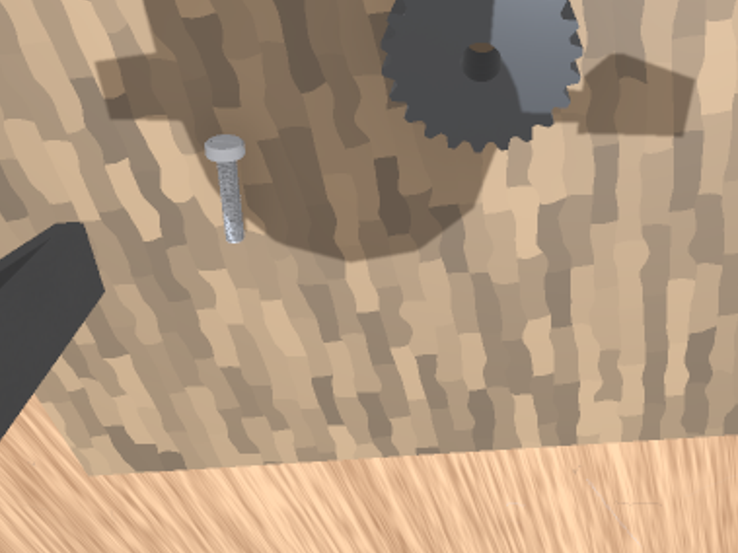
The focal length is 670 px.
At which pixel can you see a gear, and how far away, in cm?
(481, 14), 15.5 cm

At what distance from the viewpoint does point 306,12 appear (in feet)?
0.608

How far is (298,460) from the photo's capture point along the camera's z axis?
1.006 ft

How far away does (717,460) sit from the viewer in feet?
0.901

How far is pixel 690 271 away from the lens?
218 millimetres

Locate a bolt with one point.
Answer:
(228, 180)

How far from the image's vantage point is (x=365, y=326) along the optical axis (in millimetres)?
254

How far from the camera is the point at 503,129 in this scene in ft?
0.567

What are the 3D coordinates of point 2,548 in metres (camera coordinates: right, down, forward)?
(-0.177, 0.131, 0.378)

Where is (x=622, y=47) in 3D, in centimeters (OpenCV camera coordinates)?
(7.1, -6.4, 17.6)

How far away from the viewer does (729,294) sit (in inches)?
8.73

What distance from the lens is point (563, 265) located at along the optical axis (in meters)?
0.225
